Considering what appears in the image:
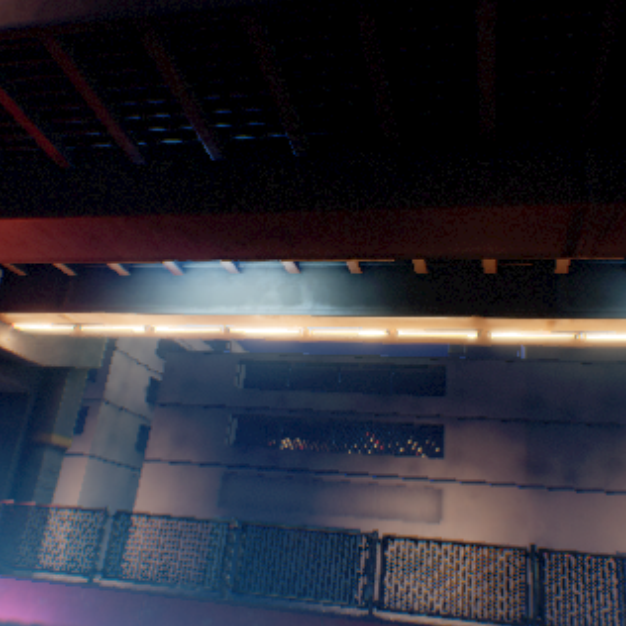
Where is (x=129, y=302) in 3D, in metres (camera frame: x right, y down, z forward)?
(-5.26, -0.35, 18.76)

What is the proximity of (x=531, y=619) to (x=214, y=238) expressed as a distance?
9044mm

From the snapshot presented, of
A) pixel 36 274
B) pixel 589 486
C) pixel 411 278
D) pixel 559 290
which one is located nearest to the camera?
pixel 559 290

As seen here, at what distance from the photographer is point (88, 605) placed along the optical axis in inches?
433

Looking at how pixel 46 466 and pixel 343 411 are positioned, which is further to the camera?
pixel 343 411

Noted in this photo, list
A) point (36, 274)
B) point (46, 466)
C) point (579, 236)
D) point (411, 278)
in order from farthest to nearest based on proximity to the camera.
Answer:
point (46, 466) → point (36, 274) → point (411, 278) → point (579, 236)

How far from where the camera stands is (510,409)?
30.4m

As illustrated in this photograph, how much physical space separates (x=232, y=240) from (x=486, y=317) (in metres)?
6.75

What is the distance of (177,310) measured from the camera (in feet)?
59.9

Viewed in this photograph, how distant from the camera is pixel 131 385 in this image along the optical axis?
1522 inches

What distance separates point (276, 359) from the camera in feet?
113

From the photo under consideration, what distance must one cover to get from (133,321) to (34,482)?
8002mm

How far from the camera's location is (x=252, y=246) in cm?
1353

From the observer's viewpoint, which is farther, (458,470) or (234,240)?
(458,470)

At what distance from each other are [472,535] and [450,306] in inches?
658

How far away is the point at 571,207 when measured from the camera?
10609 mm

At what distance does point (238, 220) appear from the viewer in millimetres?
12523

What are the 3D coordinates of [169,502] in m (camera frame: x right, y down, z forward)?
(-7.23, 9.61, 33.16)

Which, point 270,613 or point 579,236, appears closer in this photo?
point 270,613

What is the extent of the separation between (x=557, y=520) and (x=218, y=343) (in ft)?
104

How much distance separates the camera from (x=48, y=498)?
2353 centimetres

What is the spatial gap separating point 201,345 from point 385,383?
18379 mm

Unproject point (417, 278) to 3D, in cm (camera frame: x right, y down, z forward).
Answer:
(281, -94, 1669)
